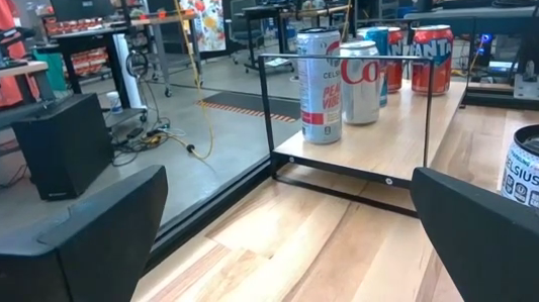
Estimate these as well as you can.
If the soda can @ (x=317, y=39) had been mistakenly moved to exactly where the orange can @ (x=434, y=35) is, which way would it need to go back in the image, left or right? left
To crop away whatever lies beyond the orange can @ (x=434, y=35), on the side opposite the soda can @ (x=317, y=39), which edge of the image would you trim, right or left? right
